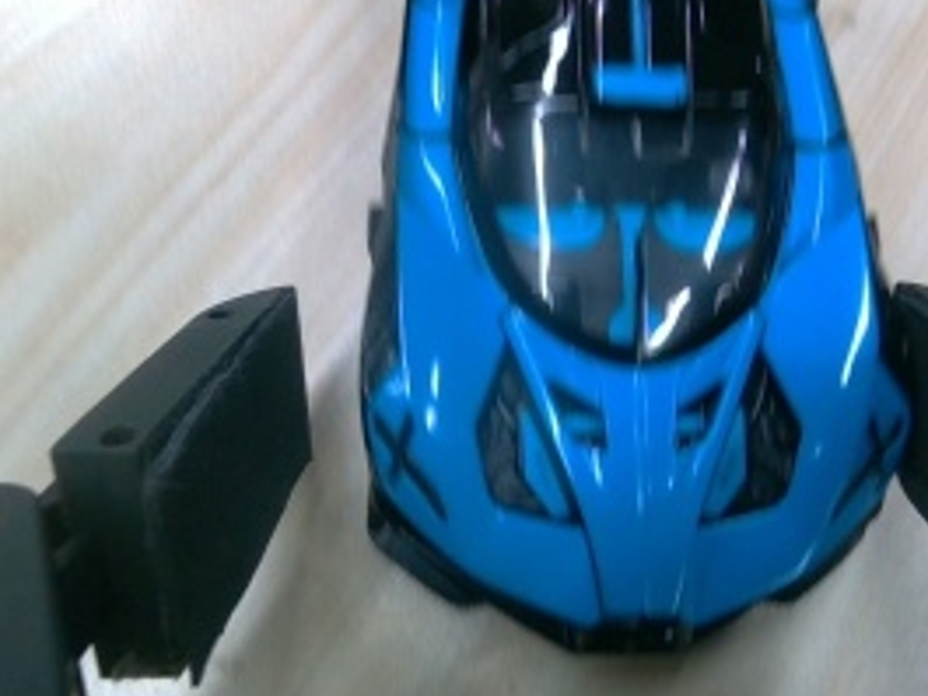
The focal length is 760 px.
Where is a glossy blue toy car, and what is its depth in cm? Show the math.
Location: (635, 400)
Endpoints: (372, 253), (870, 253)
Size in the image = 870 - 372 = 498 px
Actual size: about 6.3 cm
Depth = focal length * actual size / size in the image = 760 * 6.3 / 498 = 9.6 cm
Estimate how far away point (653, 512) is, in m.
0.09
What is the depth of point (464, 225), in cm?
9.7
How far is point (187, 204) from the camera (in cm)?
12.2
